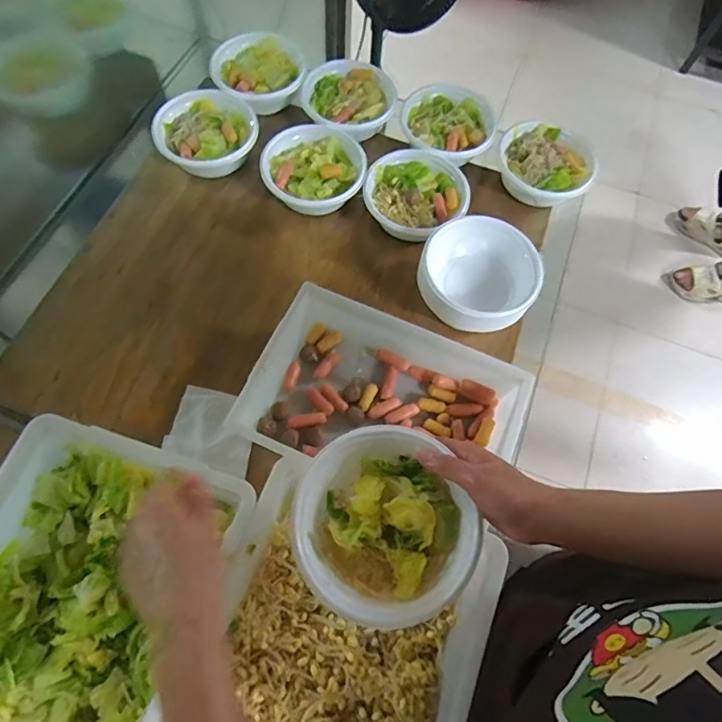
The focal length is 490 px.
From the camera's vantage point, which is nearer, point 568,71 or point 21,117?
point 21,117

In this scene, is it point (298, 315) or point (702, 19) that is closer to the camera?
point (298, 315)

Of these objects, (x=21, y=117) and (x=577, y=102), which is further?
(x=577, y=102)

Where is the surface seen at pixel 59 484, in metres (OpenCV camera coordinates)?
(-0.369, 0.151, 0.600)

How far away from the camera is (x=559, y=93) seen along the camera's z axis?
2097 mm

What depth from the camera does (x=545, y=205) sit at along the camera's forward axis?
2.783ft

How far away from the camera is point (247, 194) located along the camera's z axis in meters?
0.862

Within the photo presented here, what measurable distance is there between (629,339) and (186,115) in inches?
62.15

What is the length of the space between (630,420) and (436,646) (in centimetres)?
135.9

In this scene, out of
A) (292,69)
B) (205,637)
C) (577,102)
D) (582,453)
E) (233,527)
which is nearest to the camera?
(205,637)

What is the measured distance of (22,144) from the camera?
822 millimetres

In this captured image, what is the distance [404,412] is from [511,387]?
152 millimetres

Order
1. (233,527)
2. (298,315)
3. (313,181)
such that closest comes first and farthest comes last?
(233,527)
(298,315)
(313,181)

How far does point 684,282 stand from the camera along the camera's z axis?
1.773 meters

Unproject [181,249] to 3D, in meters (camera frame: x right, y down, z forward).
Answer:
(-0.300, -0.186, 0.820)

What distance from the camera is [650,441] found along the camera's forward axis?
1.643m

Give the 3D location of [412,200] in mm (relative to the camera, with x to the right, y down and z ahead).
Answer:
(85, -262, 802)

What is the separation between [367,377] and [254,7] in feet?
4.157

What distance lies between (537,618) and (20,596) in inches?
22.66

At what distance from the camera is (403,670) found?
54.0 cm

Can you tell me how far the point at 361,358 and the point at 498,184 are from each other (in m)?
0.431

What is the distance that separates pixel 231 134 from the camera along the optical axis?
2.728ft

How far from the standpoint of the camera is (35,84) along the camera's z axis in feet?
2.757
